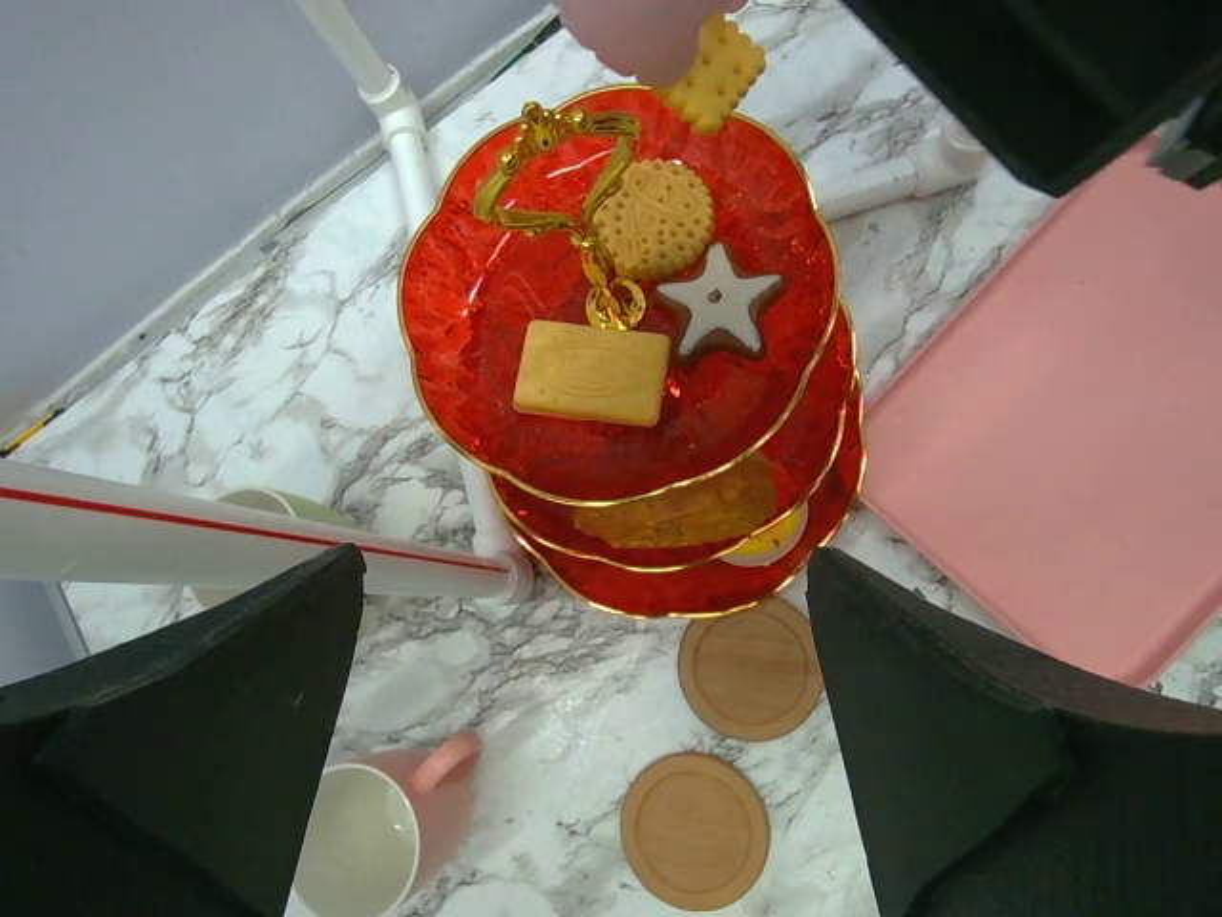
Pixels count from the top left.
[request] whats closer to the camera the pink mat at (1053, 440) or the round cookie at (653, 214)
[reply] The round cookie
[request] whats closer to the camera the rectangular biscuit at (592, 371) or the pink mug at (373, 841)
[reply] The rectangular biscuit
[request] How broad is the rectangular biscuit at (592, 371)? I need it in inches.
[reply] 1.4 inches
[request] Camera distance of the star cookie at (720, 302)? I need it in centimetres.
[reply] 27.3 centimetres
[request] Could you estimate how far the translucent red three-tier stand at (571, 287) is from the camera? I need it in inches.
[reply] 11.6 inches
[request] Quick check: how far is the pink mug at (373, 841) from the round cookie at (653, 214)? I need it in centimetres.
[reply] 40.5 centimetres
